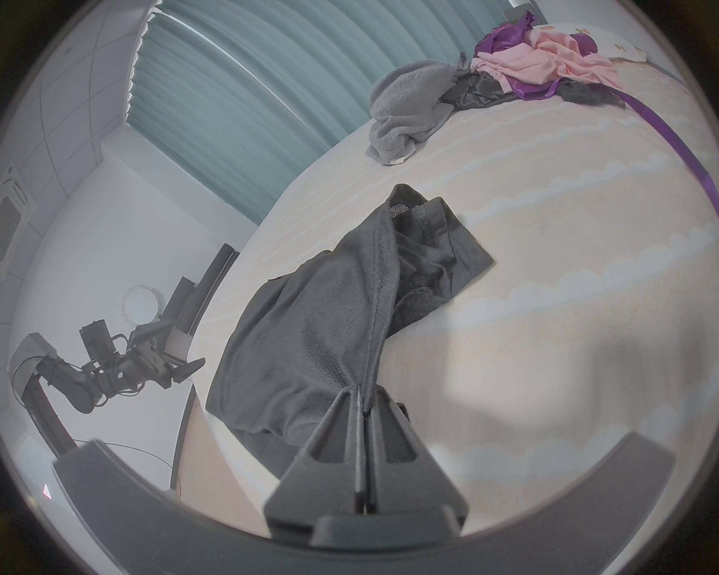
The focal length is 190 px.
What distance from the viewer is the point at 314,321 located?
121 millimetres

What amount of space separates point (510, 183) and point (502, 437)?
6.72 inches

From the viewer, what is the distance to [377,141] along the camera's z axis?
0.24 metres

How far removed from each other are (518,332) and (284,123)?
1.95 meters

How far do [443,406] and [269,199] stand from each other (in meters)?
2.51

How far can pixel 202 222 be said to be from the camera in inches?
74.94

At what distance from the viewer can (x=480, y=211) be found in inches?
5.02

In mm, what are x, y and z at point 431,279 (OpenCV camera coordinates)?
(43, -5, 113)

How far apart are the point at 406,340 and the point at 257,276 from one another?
43.2 centimetres

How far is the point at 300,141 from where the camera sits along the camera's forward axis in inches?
54.57

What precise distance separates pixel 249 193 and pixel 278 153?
759mm

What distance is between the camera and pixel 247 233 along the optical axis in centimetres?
235.9

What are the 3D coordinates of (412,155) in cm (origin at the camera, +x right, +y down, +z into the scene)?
(8.0, -19.9, 25.2)

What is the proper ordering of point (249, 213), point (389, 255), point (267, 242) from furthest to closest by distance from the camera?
point (249, 213) > point (267, 242) > point (389, 255)

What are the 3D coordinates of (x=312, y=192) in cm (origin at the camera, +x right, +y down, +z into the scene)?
(-14.6, -29.7, 55.6)

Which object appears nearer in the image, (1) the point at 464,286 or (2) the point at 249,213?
(1) the point at 464,286

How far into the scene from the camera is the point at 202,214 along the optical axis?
6.229 ft

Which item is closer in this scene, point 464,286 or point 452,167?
point 464,286

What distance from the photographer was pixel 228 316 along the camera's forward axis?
0.46m

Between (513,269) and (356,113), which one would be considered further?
(356,113)

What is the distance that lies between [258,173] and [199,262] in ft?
4.29

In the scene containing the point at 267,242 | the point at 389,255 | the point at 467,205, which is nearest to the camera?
the point at 389,255

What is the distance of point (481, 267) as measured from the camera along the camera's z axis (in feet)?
0.35
